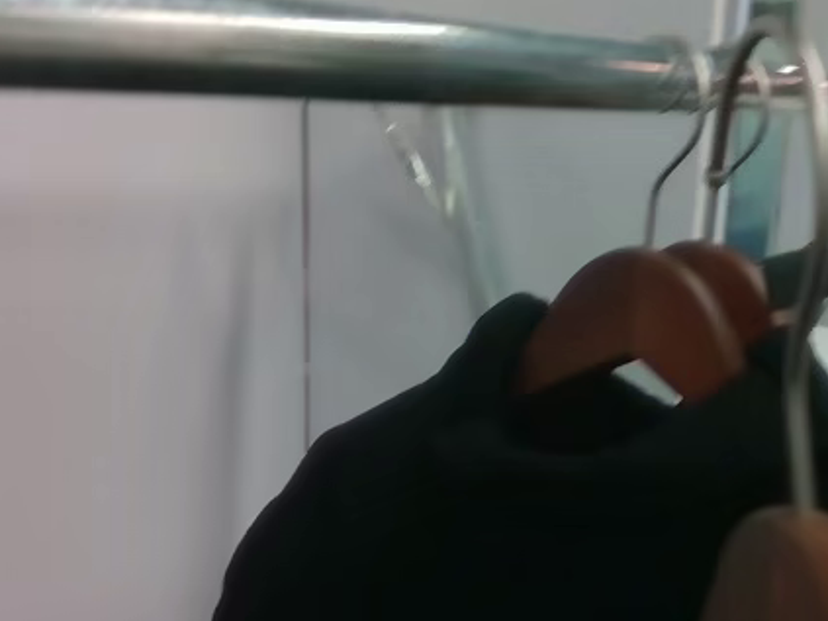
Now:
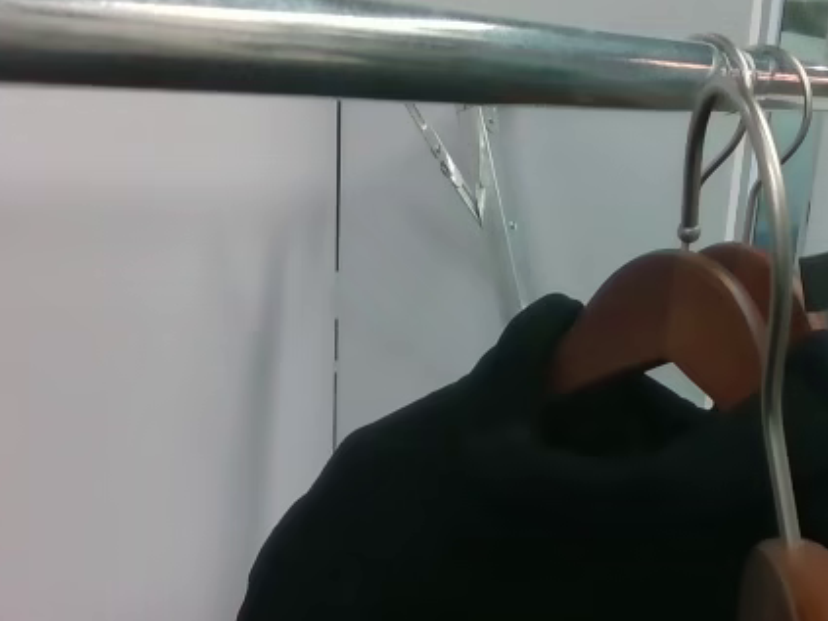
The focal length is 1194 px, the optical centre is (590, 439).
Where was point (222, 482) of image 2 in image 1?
[193, 488]
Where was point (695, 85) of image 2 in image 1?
[652, 86]
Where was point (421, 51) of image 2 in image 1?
[379, 52]
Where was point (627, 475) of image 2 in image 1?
[594, 471]
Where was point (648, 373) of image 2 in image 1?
[616, 370]
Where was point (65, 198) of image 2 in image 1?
[30, 205]
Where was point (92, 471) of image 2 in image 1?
[62, 478]
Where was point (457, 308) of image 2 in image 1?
[427, 310]
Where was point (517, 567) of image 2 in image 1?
[487, 565]
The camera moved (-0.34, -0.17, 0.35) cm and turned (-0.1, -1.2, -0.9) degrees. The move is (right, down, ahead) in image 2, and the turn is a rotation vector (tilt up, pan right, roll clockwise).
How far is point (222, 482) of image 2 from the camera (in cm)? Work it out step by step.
In image 1: (193, 488)
Lens distortion: small
Corrected for the turn = (193, 488) rotated by (0.1, 1.2, 0.9) degrees = (220, 480)
Parallax in x = 220 - 222 = -2 px, too small to triangulate
Depth by eye ~ 114.8 cm
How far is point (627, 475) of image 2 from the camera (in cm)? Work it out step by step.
In image 1: (594, 471)
Lens distortion: small
Corrected for the turn = (594, 471) rotated by (0.1, 1.2, 0.9) degrees = (619, 469)
Parallax in x = 619 - 627 = -8 px, too small to triangulate
Depth by eye ~ 44.5 cm
